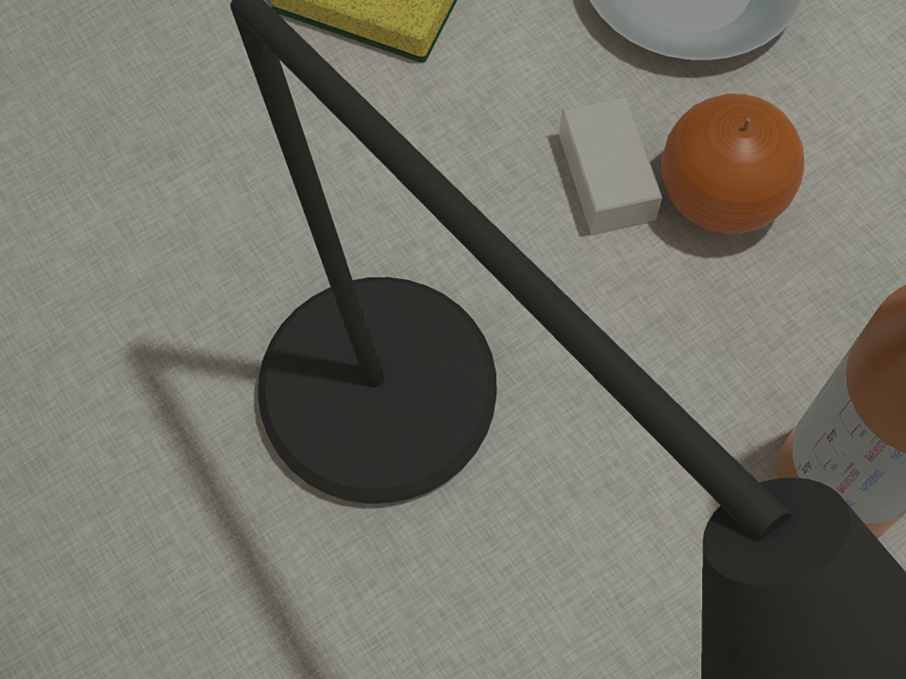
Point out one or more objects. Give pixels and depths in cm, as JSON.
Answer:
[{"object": "block", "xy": [610, 165], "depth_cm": 79.9}]

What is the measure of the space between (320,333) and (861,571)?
47.2cm

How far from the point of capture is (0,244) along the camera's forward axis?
81.6 centimetres

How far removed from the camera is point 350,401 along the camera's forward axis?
0.753 metres

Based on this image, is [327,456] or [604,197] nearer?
[327,456]

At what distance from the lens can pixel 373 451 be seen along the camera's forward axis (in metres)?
0.741

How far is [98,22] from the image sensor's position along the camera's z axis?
88.2 centimetres

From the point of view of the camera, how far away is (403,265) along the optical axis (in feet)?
2.650

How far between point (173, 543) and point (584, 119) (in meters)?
0.357

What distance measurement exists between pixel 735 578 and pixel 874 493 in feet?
1.119

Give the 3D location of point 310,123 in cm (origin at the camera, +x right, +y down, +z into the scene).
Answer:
(-9.3, -14.1, 84.9)

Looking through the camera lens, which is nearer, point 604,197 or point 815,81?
point 604,197

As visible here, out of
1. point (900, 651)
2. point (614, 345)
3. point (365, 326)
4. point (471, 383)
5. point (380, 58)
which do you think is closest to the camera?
point (900, 651)

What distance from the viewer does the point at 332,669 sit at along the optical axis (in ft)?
2.333

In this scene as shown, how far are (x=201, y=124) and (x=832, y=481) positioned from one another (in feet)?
1.490

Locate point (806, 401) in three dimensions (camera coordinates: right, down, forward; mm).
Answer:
(209, 36, 770)

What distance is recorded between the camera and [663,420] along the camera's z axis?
370 mm

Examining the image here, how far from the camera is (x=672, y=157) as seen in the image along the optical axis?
2.536ft
